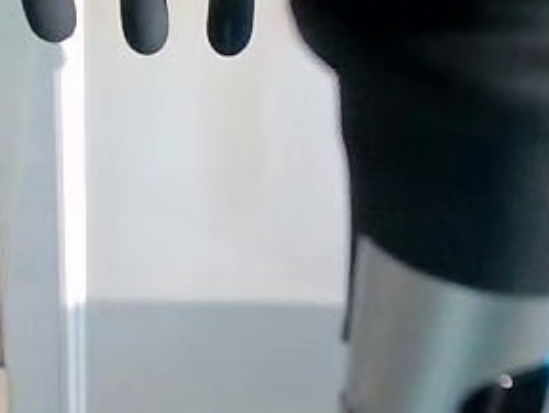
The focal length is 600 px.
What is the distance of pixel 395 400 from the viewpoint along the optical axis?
0.084 meters

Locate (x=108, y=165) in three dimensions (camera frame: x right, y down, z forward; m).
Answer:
(-0.060, -0.015, 0.213)

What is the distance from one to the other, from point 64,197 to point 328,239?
9.9 cm

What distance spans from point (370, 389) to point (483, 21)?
0.052 meters

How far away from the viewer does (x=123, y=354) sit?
0.762ft

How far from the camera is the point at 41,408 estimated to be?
265mm

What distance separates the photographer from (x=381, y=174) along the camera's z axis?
69 millimetres

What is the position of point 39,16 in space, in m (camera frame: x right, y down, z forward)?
(-0.066, -0.053, 0.164)

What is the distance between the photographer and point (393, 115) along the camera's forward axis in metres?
0.064

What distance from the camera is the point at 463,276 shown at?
0.228 feet

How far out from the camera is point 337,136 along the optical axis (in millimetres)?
195

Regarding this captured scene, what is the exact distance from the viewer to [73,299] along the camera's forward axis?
0.751 feet

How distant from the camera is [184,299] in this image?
0.220 meters

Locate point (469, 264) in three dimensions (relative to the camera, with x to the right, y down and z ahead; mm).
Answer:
(21, 7, 68)

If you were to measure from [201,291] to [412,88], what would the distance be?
0.549ft
